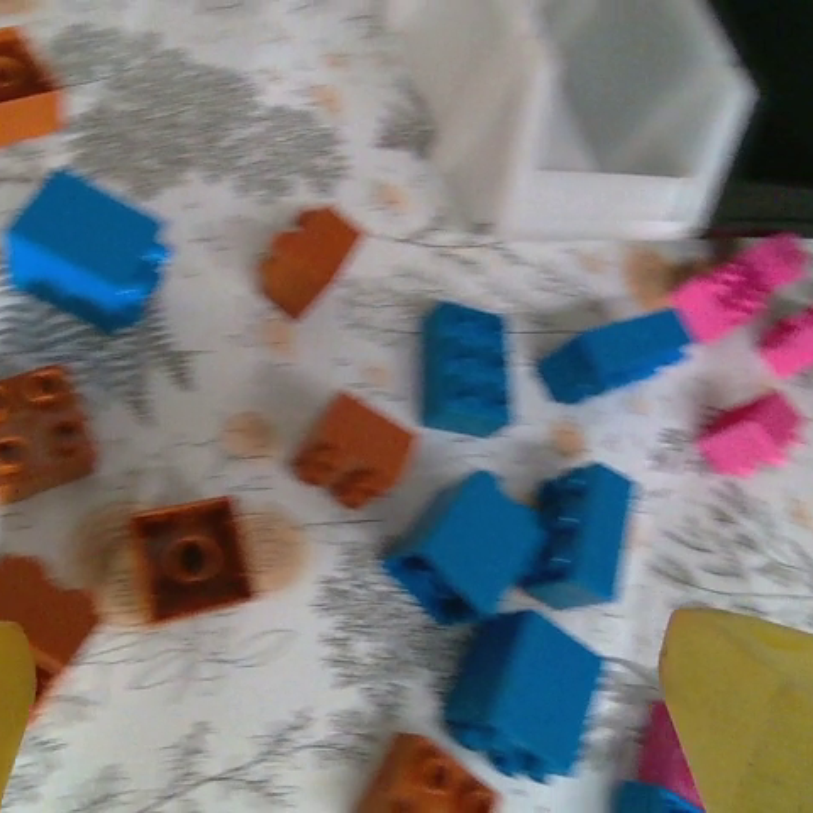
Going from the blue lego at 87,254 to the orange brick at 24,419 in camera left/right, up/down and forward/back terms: 0.012 m to the left, 0.050 m down and 0.016 m back.
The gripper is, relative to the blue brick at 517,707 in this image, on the left.
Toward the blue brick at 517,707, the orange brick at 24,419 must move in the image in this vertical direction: down.
